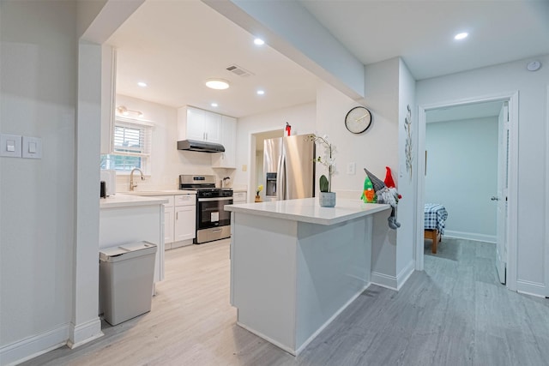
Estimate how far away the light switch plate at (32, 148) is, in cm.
150.1
